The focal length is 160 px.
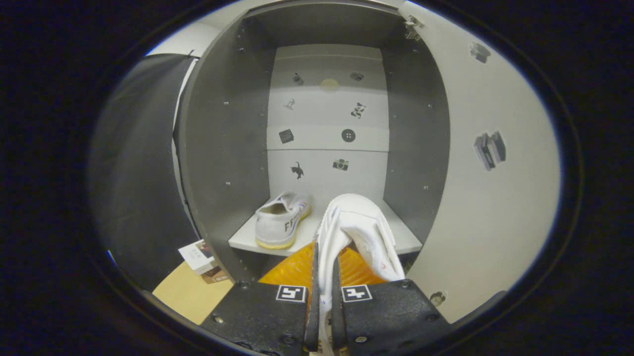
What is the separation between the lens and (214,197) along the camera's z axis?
0.21m

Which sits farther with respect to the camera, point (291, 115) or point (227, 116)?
point (291, 115)

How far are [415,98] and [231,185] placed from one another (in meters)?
0.41

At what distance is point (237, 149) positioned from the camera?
0.936 feet

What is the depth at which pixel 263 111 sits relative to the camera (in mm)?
376

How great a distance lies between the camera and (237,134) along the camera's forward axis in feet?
0.90

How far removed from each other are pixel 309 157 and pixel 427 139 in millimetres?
299

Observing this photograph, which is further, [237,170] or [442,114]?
[237,170]

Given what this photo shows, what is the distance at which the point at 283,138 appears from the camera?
1.378 ft

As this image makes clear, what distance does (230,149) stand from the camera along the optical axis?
25.9 cm

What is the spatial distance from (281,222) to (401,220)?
260mm

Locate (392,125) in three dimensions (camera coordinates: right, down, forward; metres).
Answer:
(0.192, -0.168, 0.382)

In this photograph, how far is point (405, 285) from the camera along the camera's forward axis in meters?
0.06

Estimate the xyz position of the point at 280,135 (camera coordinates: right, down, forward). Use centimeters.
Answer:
(-11.4, -13.9, 41.8)

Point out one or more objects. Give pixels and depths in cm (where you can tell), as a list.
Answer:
- white shelf [247,240]: 23.7 cm
- wooden floor [188,294]
- small white box [197,254]
- shoe cabinet [223,128]: 22.7 cm

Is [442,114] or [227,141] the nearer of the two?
[442,114]

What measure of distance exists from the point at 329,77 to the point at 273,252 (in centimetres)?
50.9

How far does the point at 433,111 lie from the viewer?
189 millimetres
